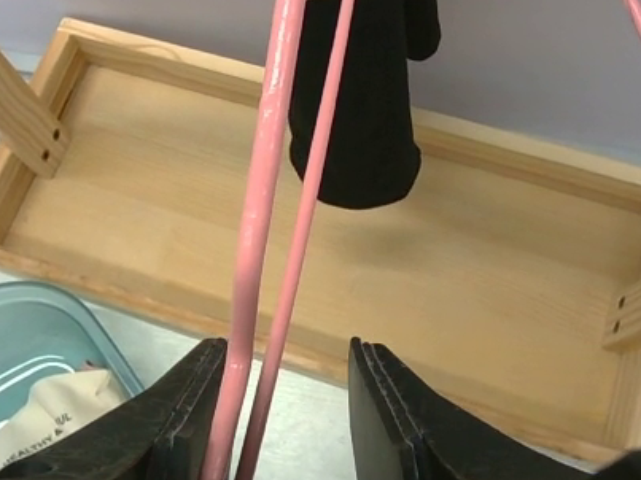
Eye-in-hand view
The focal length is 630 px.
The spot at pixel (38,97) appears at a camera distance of 52.2 centimetres.
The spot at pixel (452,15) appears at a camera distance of 46.8 centimetres.
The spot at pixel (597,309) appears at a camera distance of 52.1 centimetres.
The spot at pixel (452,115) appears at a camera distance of 58.8 centimetres.
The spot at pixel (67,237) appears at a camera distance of 55.3 centimetres.
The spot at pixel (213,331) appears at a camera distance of 48.1 centimetres.
